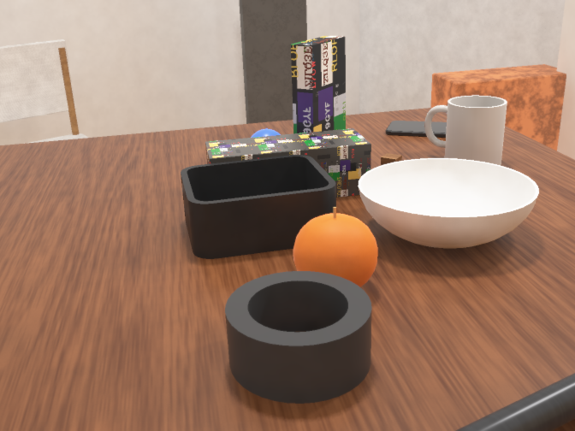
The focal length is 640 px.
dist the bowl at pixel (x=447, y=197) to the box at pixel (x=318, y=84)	29.1 cm
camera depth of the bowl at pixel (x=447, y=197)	76.8 cm
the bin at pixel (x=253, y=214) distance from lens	66.5 cm
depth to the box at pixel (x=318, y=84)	95.4 cm
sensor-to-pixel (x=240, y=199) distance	65.7 cm
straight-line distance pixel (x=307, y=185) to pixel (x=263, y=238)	13.7 cm
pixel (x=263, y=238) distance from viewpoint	67.8 cm
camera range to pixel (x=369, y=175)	74.0 cm
